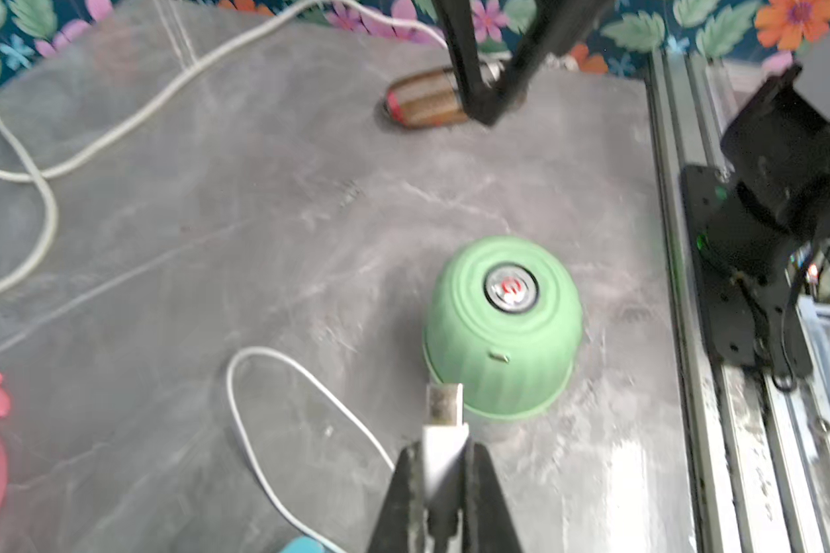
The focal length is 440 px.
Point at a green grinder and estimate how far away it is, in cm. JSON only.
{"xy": [503, 322], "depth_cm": 22.6}
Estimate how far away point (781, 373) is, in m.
0.322
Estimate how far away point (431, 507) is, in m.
0.082
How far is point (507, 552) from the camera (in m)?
0.064
